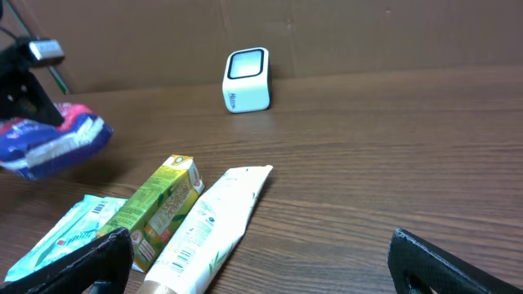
<question>Where should a highlight box go to cover the teal packet seen at (71,233), left or right?</question>
<answer>left</answer>
<question>Which way do you tap the tube, right or left in this view, to open the gap between it and the teal packet seen at (71,233)?</question>
<answer>right</answer>
